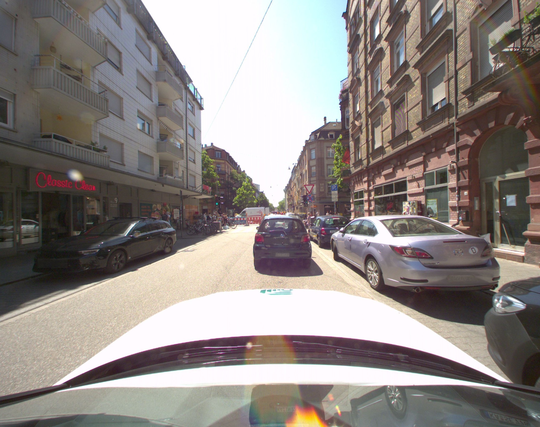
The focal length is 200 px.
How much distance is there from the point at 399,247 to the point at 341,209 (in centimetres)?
3787

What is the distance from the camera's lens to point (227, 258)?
709 centimetres

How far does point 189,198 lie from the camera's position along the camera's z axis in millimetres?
21264

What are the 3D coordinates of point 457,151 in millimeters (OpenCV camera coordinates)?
(6587, -2135, 7249)

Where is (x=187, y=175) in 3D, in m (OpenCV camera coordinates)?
(-9.08, -3.84, 21.29)

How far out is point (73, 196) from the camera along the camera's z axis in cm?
1186

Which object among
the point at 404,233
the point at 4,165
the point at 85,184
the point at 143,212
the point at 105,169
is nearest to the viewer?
the point at 404,233

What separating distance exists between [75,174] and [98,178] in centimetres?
114

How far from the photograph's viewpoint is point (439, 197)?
8162mm

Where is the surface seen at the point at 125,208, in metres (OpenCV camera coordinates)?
(-10.30, -0.25, 14.08)

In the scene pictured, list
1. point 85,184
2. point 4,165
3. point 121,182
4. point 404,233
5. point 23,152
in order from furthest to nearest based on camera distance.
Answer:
point 121,182, point 85,184, point 4,165, point 23,152, point 404,233

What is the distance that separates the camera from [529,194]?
5.21 metres

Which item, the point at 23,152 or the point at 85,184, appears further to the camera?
the point at 85,184

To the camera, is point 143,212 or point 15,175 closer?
point 15,175

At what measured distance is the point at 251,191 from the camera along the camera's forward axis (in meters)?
52.8

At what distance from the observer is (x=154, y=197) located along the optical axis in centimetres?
1624

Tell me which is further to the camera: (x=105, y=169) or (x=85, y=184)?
(x=85, y=184)

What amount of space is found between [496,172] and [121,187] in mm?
18297

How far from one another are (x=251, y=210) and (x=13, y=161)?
31.4 meters

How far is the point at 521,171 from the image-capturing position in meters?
5.31

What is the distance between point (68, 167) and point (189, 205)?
14.1 m

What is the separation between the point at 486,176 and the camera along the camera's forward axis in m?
7.22

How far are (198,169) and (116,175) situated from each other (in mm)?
14322
